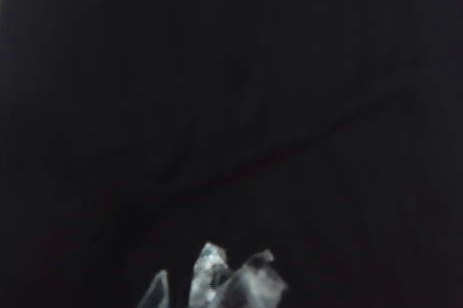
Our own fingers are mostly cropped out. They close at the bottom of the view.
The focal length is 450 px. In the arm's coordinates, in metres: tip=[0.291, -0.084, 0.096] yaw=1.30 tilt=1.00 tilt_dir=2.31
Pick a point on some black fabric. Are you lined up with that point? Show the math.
Black fabric: pixel (239, 76)
Spot straight below the gripper: (45, 276)
Offset right in the picture ≈ 0.081 m
Offset up in the picture ≈ 0.092 m
Picture right, in the arm's axes = (cos(yaw), sin(yaw)) = (cos(1.30), sin(1.30)) = (0.267, 0.964)
Picture up, in the arm's axes = (-sin(yaw), cos(yaw)) = (-0.964, 0.267)
Move = offset right · picture right + offset up · picture up = 0.081 · (0.267, 0.964) + 0.092 · (-0.964, 0.267) = (-0.067, 0.103) m
Goal = tip + move = (0.291, -0.084) + (-0.067, 0.103) = (0.224, 0.019) m
Distance to move = √((-0.067)² + 0.103²) = 0.123 m
Lined up (within 0.02 m)? 0.123 ≥ 0.02, so no
